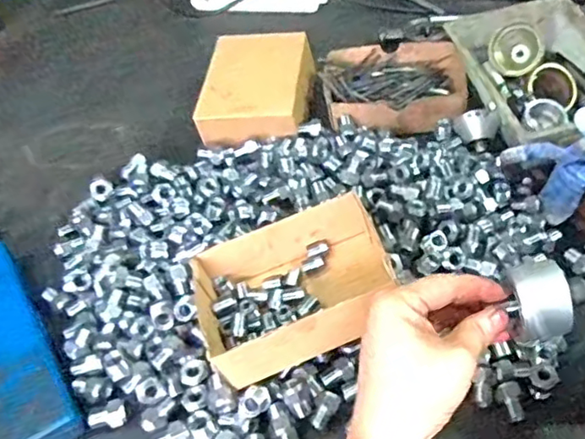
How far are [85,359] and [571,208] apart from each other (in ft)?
1.572

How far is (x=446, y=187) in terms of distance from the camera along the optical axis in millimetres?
583

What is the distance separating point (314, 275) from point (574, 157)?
28.2cm

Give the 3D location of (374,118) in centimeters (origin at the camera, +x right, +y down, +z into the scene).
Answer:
(9.8, -11.9, 69.9)

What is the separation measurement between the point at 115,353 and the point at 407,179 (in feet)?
1.069

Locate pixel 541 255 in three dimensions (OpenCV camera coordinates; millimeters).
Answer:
(243, 34, 549)

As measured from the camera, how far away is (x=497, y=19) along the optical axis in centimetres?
76.8

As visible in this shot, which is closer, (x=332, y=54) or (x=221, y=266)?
(x=221, y=266)

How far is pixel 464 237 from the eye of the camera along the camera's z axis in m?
0.549

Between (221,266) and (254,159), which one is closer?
(221,266)

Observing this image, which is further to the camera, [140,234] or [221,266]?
[140,234]

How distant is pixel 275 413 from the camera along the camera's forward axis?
1.588 ft

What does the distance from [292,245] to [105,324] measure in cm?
18.3

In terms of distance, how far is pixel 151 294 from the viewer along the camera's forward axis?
1.901ft

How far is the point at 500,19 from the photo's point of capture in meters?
0.767

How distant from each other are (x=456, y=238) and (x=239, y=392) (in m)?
0.239

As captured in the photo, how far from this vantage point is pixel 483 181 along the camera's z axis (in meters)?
0.603

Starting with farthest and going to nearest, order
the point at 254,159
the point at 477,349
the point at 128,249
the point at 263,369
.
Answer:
the point at 254,159
the point at 128,249
the point at 263,369
the point at 477,349

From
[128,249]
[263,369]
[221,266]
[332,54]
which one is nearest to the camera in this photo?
[263,369]

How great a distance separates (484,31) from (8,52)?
0.750m

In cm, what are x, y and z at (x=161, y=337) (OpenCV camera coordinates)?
(-11.3, 10.5, 54.5)

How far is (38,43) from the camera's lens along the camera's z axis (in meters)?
1.051

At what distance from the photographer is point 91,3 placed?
1102 mm
